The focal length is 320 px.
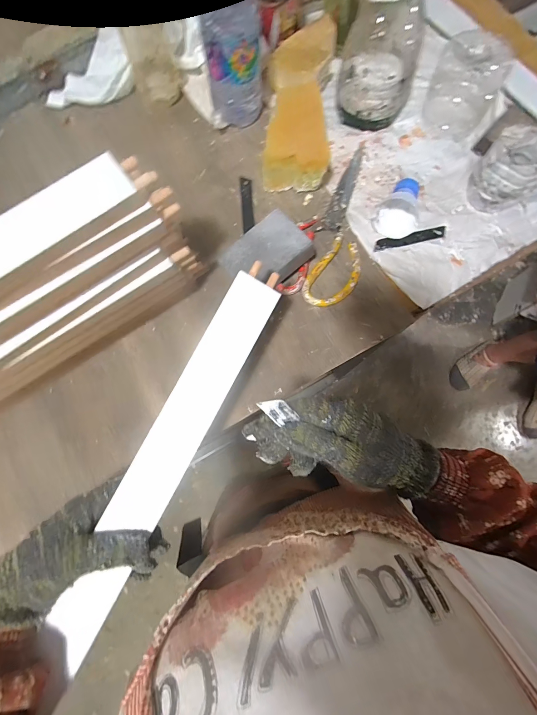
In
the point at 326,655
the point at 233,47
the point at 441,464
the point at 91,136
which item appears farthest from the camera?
the point at 91,136

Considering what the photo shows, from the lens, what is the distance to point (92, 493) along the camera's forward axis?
0.282 metres

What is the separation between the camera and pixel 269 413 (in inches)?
9.52

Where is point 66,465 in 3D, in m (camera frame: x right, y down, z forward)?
(-0.232, 0.125, 0.360)

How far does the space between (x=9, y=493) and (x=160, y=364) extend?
221 mm

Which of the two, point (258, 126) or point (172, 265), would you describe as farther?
point (258, 126)

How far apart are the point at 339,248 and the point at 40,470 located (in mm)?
450

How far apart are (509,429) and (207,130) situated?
1337 millimetres

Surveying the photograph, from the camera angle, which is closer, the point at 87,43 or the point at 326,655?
the point at 326,655

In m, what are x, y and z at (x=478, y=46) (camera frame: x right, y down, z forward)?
(0.257, -0.381, 0.398)

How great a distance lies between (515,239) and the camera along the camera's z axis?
0.424 m

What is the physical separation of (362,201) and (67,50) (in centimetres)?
48.1

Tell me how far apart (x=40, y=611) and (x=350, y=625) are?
255 millimetres

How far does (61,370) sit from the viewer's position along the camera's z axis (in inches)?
15.35

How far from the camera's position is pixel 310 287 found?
39.9 centimetres

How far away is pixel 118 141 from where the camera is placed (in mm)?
457

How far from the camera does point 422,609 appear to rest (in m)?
0.163

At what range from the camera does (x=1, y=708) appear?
0.695 feet

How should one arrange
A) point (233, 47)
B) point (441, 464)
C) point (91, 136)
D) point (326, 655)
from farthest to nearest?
1. point (91, 136)
2. point (233, 47)
3. point (441, 464)
4. point (326, 655)

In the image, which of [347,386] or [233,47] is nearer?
[233,47]

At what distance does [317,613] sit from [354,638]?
0.023 meters

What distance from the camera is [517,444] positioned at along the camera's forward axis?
1.147 m

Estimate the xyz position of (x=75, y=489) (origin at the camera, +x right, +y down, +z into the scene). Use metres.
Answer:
(-0.219, 0.151, 0.355)
